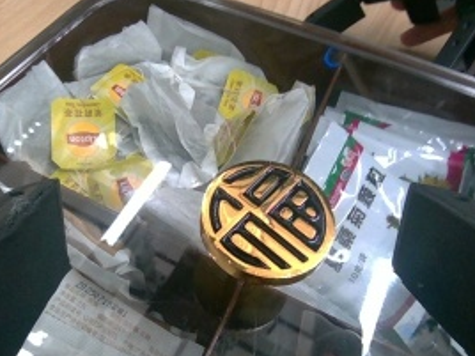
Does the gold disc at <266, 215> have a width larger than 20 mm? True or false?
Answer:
true
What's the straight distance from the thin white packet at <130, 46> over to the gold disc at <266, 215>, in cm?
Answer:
14.4 cm
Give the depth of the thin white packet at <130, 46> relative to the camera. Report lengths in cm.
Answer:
20.2 cm
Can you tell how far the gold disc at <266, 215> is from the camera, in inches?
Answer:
3.7 in
